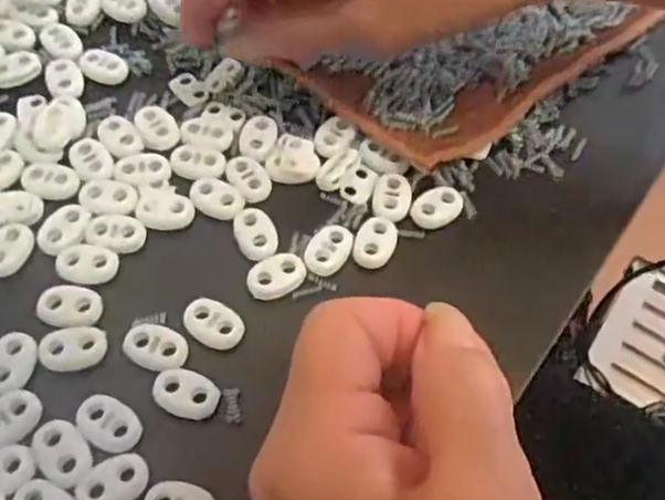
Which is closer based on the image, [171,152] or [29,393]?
[29,393]

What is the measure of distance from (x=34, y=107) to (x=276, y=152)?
0.109 metres

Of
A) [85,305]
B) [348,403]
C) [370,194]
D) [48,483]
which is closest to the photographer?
[348,403]

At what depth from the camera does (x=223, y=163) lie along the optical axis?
0.978 feet

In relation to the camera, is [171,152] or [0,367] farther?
[171,152]

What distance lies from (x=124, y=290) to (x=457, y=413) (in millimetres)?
147

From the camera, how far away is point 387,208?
0.951ft

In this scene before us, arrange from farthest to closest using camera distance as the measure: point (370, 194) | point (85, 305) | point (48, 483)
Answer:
1. point (370, 194)
2. point (85, 305)
3. point (48, 483)

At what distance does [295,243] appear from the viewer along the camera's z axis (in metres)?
0.283

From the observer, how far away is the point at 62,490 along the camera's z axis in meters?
0.225

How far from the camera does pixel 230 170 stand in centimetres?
29.6

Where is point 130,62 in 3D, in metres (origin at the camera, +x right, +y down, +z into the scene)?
(-0.092, -0.086, 0.331)

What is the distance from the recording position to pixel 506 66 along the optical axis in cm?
33.0

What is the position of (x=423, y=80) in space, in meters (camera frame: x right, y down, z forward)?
(0.041, -0.076, 0.323)

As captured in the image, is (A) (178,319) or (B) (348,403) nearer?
(B) (348,403)

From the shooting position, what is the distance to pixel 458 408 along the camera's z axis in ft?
0.550

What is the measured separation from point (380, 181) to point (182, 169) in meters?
0.081

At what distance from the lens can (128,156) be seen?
297 millimetres

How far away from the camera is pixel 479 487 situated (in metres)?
0.156

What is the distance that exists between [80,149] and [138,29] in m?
0.079

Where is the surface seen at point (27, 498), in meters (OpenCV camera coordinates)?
(-0.094, 0.077, 0.223)

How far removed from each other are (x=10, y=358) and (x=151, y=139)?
104 mm

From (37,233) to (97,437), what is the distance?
0.086 m
